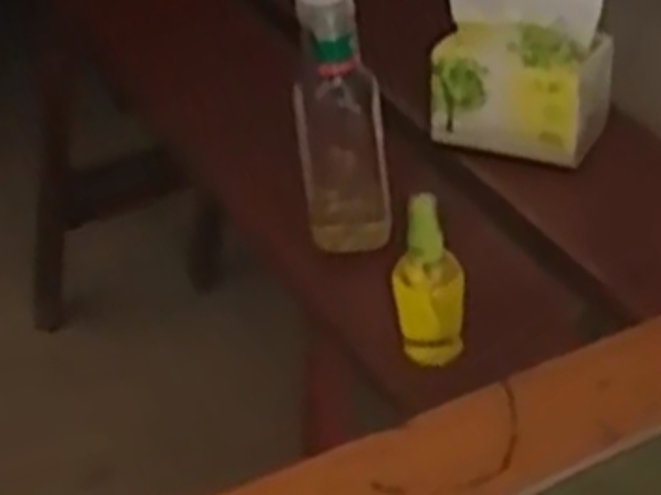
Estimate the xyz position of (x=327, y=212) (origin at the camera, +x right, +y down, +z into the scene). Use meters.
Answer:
(-0.001, -0.027, 1.027)

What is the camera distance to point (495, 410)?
1.733 ft

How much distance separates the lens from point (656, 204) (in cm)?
120.8

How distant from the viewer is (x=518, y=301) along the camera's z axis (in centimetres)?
122.7

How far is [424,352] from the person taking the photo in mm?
897

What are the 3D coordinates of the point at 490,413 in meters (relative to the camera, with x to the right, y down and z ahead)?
(0.064, 0.067, 0.526)

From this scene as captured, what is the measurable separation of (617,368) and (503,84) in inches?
22.12

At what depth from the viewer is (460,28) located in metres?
1.064

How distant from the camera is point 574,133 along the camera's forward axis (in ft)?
3.474

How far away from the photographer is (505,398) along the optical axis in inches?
21.00

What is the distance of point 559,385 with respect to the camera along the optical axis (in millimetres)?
539

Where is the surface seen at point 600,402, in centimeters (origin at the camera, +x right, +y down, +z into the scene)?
(11.1, 6.4, 53.5)

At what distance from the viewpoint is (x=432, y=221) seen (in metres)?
0.833
